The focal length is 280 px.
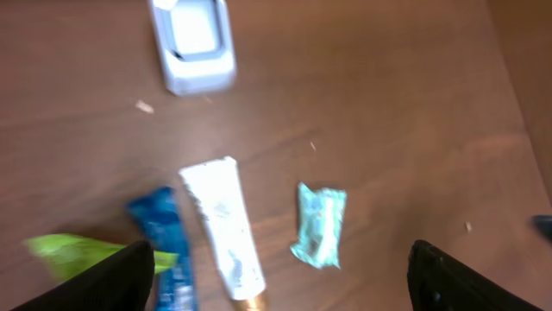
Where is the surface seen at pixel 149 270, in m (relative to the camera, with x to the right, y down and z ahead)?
(-0.042, 0.038, 0.092)

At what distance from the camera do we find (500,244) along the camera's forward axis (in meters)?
0.629

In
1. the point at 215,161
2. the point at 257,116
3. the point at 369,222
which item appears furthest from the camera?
the point at 369,222

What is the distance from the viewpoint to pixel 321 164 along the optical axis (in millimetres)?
490

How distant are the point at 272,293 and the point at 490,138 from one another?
62.6 cm

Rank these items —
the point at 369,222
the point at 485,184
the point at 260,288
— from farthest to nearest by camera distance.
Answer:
the point at 485,184, the point at 369,222, the point at 260,288

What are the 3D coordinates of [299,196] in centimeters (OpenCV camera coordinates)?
(3.7, 6.5, 45.6)

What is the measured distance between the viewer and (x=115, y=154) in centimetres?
37.8

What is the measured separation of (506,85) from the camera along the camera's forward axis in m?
0.723

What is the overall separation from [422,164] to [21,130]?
66.0 centimetres

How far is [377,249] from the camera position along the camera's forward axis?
0.507m

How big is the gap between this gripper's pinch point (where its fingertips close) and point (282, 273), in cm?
37.4

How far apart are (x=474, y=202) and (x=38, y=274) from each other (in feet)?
2.557

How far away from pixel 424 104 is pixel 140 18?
56.5cm

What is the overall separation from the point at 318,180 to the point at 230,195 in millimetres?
160

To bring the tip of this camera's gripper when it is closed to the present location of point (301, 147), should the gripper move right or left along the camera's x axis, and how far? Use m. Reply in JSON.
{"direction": "right", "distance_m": 0.043}

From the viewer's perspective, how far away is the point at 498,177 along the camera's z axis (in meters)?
0.659

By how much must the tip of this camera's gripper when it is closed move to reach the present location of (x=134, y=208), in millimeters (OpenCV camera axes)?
(-183, 34, 265)

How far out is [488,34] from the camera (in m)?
0.726

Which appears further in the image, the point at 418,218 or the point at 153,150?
the point at 418,218

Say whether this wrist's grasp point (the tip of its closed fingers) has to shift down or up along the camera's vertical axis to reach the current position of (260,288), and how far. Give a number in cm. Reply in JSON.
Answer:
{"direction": "down", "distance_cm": 14.6}

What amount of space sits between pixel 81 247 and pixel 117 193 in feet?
0.275

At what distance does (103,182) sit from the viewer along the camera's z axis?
36.8 centimetres

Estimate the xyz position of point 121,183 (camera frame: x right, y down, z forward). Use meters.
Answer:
(-0.210, 0.037, 0.376)

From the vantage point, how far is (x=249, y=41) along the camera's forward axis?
1.556 ft

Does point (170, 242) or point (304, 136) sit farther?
point (304, 136)

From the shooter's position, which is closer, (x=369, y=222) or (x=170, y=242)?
(x=170, y=242)
